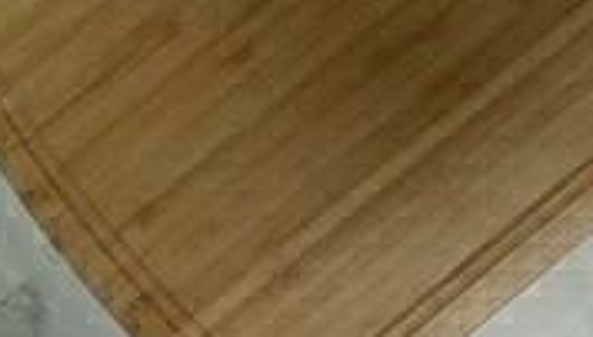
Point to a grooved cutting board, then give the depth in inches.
column 328, row 148, 17.2 inches
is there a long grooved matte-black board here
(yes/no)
no
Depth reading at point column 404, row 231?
Maybe 16.8 inches.
